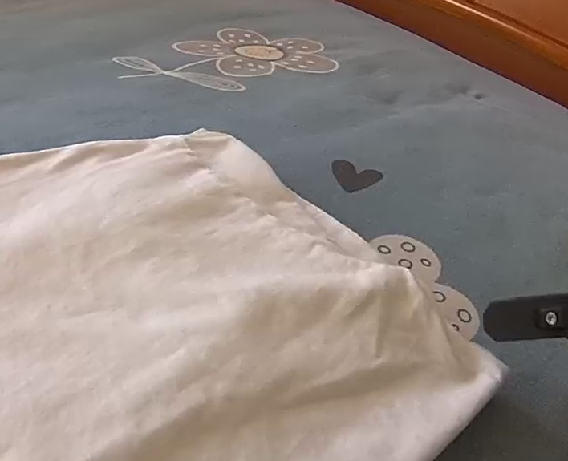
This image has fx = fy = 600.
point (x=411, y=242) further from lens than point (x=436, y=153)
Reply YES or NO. NO.
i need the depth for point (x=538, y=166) About 19.5 inches.
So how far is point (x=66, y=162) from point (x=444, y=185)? About 10.1 inches.
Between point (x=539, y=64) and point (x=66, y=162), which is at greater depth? Point (x=539, y=64).
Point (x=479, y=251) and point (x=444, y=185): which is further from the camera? Point (x=444, y=185).
